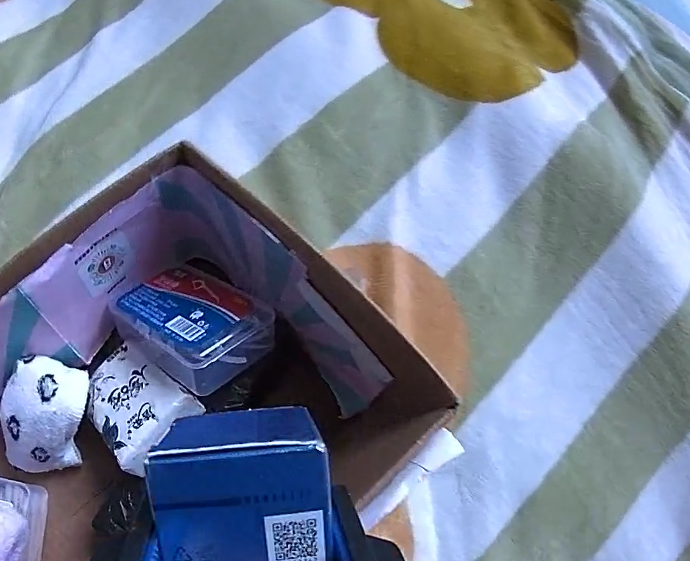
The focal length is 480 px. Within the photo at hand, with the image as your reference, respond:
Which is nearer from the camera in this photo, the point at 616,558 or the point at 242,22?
the point at 616,558

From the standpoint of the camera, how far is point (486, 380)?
28.1cm

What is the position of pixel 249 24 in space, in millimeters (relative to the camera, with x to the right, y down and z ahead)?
(-66, -215, 350)

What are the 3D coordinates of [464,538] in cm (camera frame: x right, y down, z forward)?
(7.6, 14.2, 24.1)

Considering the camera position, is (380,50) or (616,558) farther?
(380,50)

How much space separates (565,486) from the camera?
0.847ft

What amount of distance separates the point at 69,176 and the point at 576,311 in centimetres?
36.9

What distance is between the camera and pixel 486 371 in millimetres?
283

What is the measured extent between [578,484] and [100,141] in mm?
405

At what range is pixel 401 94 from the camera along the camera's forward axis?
1.134 ft

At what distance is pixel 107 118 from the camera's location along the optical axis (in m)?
0.32

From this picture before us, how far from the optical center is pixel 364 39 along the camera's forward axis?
0.36 metres

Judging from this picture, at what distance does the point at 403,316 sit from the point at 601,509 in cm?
18.4

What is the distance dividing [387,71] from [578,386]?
264 mm

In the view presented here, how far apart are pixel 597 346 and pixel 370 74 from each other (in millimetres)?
253

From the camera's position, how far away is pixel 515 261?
0.31 m

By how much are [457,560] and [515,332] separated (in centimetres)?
14.4

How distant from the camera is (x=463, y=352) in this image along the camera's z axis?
28.6 centimetres

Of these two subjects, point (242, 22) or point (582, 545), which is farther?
point (242, 22)

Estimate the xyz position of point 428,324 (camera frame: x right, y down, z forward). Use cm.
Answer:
(5.2, 2.5, 28.9)

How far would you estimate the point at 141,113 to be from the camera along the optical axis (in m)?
0.32
